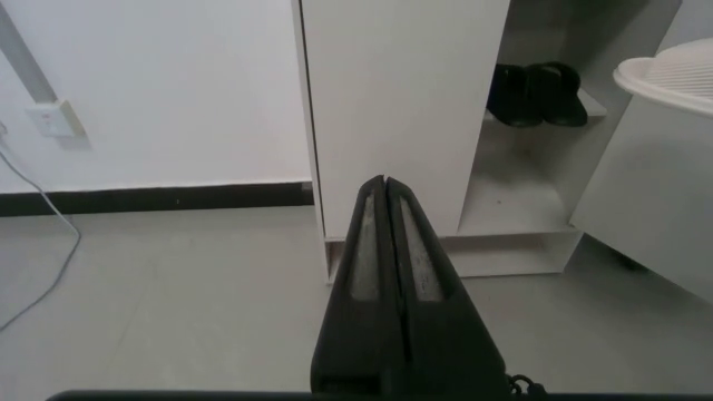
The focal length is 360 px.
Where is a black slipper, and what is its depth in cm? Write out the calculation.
Pixel: (553, 77)
Edge pixels: (531, 100), (577, 91)
Span in pixels = √((577 - 531)² + (100 - 91)²) = 47 px
Physical span ≈ 9.5 cm
Depth = focal length · physical span / span in pixels = 360 · 9.5 / 47 = 72.8 cm
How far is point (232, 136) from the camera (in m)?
0.955
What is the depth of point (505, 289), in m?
0.877
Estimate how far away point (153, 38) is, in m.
0.796
